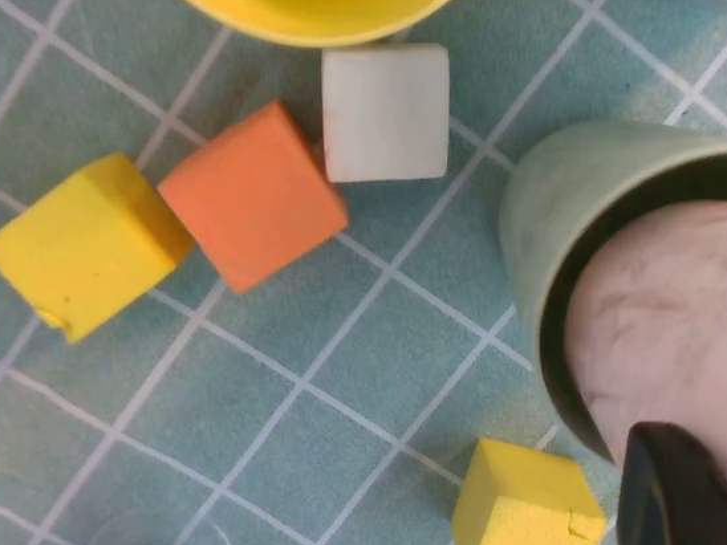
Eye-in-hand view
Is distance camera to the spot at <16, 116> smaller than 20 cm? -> no
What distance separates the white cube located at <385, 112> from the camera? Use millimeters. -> 210
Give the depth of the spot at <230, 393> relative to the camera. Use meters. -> 0.263
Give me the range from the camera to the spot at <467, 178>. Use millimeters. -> 245
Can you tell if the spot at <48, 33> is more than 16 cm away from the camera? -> yes
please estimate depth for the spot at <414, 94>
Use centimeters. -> 20.9
